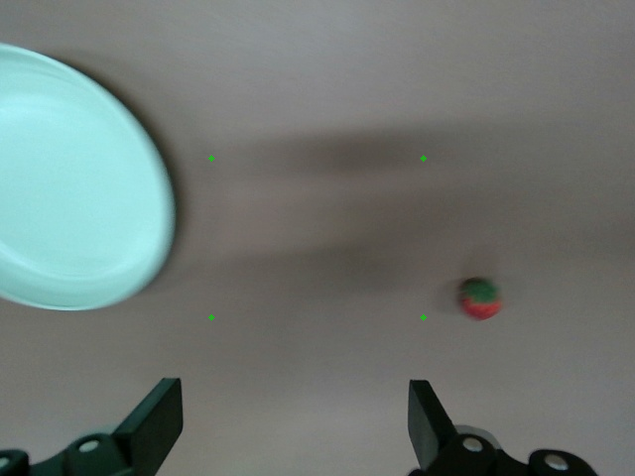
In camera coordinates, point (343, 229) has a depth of 31 cm.
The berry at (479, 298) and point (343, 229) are 13 cm apart.
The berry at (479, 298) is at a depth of 31 cm.
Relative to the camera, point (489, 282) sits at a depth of 32 cm.
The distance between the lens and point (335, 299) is 34 cm.
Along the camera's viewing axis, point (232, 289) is 34 cm out.
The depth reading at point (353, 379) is 37 cm.
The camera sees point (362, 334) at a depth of 35 cm.
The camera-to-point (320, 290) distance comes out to 34 cm.
